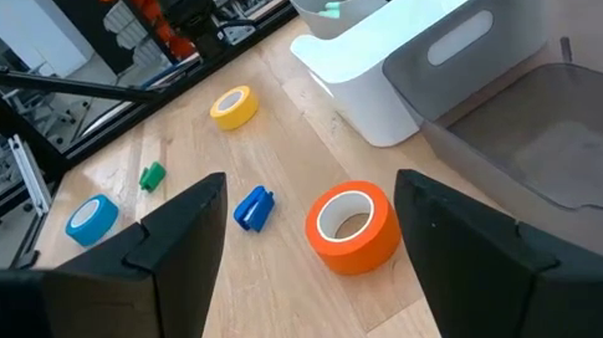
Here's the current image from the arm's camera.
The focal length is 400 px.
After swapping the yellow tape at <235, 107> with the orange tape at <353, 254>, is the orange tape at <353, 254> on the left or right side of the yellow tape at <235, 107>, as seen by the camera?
left
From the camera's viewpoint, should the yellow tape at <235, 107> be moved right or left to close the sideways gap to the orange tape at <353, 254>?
right
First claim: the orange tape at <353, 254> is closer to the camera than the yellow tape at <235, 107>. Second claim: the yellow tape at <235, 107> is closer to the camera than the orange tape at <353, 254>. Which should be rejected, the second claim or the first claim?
the second claim
